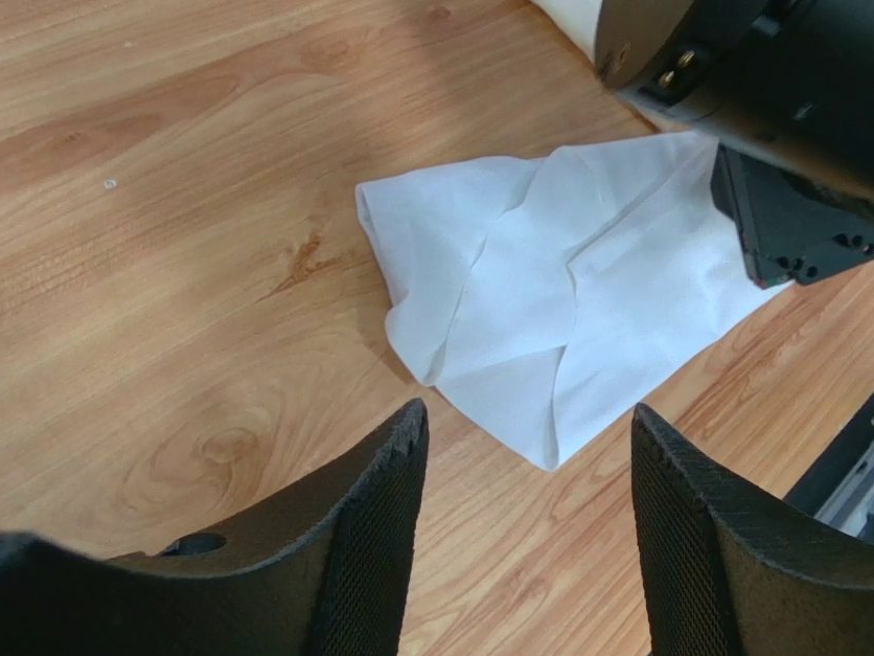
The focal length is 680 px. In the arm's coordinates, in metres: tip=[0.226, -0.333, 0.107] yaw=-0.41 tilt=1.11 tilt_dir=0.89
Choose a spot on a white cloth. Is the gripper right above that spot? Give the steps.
White cloth: pixel (560, 259)
Where the gripper would land: (393, 428)
Error right in the image ≈ 0.065 m
Error up in the image ≈ 0.069 m
Image right, in the arm's axes = (cos(yaw), sin(yaw)) = (cos(-0.41), sin(-0.41)) = (0.917, -0.399)
Image up, in the arm's axes = (-sin(yaw), cos(yaw)) = (0.399, 0.917)
Move = error right × image right + error up × image up = 0.065 × (0.917, -0.399) + 0.069 × (0.399, 0.917) = (0.087, 0.037) m
New position = tip + move = (0.226, -0.333) + (0.087, 0.037) = (0.313, -0.296) m
Distance to move = √(0.087² + 0.037²) = 0.095 m
Lined up (within 0.02 m)? 0.095 ≥ 0.02, so no
